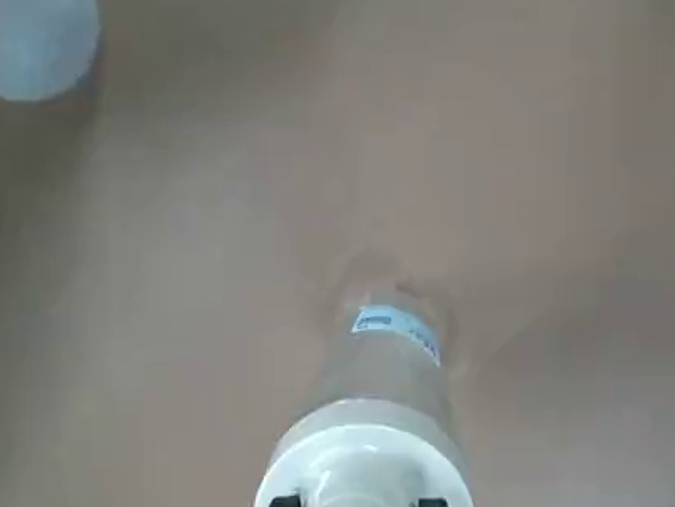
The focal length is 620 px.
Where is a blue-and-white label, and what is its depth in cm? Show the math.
Position in the image: (375, 317)
Endpoints: (359, 315), (437, 343)
Size in pixels = √((437 − 359)² + (343 − 315)²) = 83 px
True size ≈ 4.1 cm
Depth = focal length × true size ÷ size in pixels = 620 × 4.1 ÷ 83 = 30.6 cm
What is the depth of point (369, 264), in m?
0.383
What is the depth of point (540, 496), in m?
0.423
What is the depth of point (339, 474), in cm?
14.8
